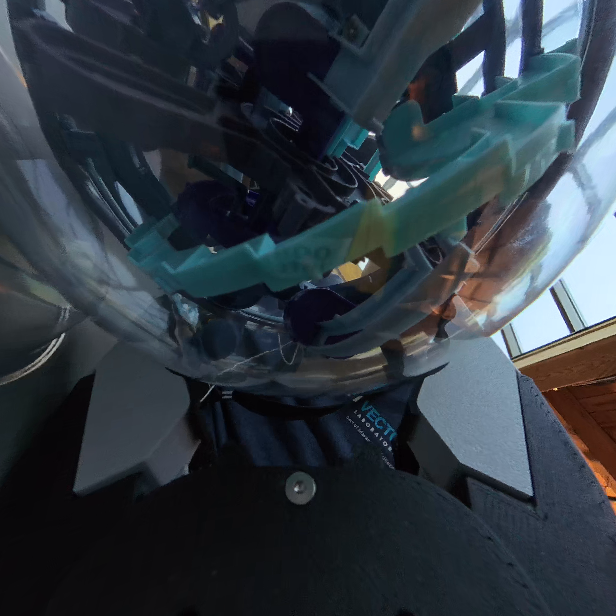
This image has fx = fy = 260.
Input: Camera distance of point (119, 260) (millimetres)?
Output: Approximately 56 millimetres
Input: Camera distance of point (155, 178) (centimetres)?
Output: Approximately 5.0 centimetres
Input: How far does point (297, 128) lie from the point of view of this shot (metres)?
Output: Approximately 0.052 metres
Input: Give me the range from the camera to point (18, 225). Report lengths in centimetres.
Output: Approximately 4.9 centimetres
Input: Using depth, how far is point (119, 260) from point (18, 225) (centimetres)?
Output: Approximately 1.7 centimetres
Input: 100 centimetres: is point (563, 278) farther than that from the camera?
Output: Yes
